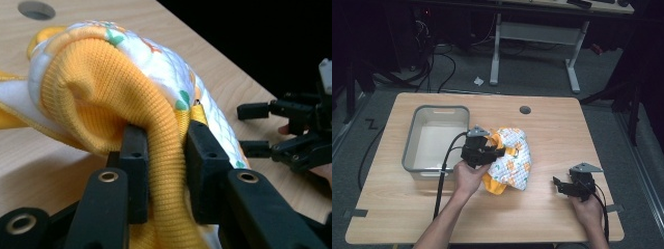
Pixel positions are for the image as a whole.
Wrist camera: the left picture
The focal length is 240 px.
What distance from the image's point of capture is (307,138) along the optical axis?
0.280m

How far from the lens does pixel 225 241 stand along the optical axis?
2.96 inches

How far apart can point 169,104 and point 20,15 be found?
32.3cm

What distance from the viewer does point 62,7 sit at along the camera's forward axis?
0.353 m

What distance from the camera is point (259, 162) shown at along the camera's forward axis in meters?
0.323

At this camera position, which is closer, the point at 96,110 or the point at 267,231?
the point at 267,231

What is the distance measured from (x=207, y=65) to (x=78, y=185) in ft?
0.979

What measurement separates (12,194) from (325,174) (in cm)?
33.0

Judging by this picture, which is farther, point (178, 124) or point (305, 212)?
point (305, 212)

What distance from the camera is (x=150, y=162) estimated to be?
89mm

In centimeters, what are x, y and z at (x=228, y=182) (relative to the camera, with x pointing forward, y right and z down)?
(7.2, 1.8, 1.7)

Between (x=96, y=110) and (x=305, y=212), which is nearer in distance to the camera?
(x=96, y=110)

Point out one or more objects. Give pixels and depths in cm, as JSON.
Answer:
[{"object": "garment", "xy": [166, 86], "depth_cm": 9.4}]

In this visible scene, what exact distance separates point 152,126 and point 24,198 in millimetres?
153

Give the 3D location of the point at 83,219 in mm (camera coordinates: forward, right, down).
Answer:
(52, -19, 21)

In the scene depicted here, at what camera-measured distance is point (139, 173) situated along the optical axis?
0.075m

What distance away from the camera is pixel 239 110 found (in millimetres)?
351

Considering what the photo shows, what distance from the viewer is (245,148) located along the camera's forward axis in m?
0.294
